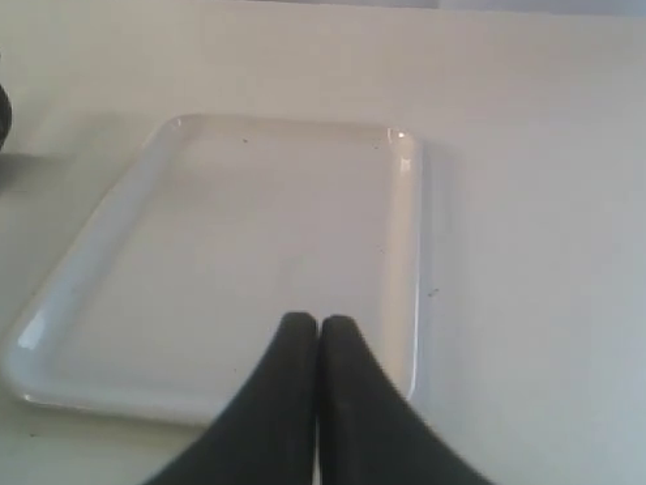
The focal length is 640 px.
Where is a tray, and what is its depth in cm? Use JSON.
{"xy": [409, 251], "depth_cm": 38.1}
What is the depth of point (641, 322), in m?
0.34
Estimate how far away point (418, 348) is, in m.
0.33
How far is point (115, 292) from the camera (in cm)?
36.0
